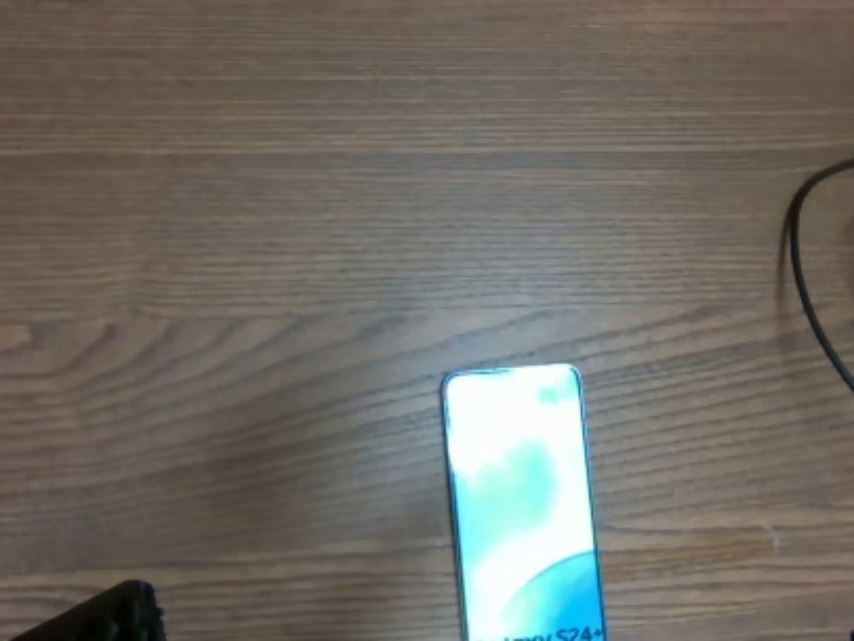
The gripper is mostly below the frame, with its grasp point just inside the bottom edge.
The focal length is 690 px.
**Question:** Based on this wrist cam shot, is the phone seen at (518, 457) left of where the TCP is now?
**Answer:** no

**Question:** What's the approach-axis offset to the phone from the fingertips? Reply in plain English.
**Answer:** Approximately 238 mm.

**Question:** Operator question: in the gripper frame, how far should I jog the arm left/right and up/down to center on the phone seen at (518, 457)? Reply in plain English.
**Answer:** Move the gripper 13 mm to the right and 126 mm down.

